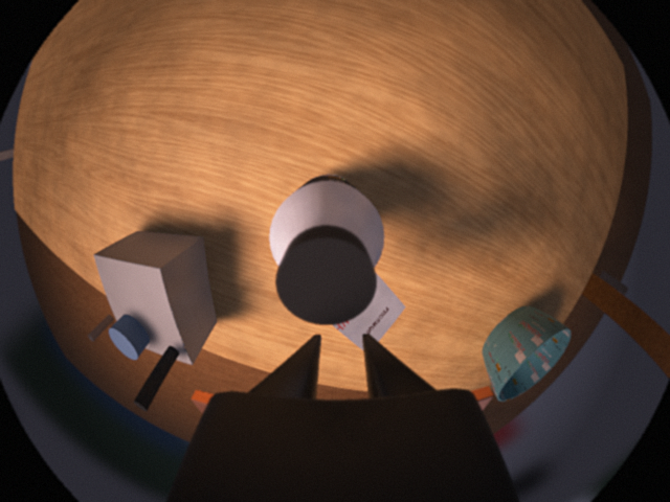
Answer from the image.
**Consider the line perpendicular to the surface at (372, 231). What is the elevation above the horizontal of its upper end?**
around 28°

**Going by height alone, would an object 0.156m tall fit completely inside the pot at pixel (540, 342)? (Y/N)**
N

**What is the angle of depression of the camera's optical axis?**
around 68°

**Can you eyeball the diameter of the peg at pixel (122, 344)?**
around 0.039m

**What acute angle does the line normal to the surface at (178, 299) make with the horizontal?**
around 0°

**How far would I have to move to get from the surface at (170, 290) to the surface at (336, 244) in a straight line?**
around 0.152m

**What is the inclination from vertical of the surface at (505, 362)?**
around 7°

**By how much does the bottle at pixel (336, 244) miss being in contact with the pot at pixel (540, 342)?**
around 0.242m

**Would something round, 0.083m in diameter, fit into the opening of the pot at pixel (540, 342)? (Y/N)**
Y

